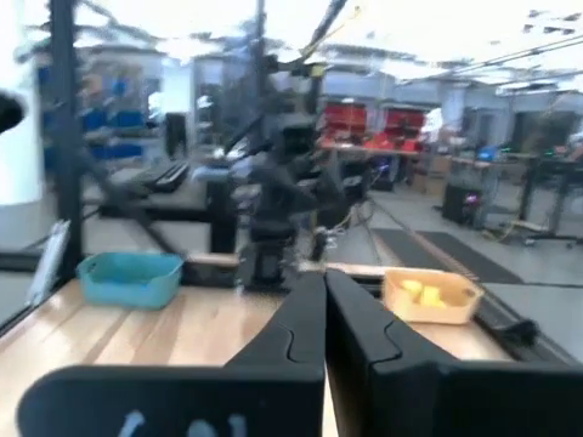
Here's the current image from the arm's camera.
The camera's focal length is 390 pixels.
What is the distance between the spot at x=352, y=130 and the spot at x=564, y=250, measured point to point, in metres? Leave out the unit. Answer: 2.74
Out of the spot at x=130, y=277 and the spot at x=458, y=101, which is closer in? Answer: spot at x=130, y=277
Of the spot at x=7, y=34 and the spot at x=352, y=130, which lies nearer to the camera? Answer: spot at x=7, y=34
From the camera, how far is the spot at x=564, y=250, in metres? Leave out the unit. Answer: 4.30
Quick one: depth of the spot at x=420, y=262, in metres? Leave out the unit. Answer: 3.48
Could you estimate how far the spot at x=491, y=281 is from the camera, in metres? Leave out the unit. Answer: 3.22
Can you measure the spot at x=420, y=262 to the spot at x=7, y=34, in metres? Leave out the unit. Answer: 4.25
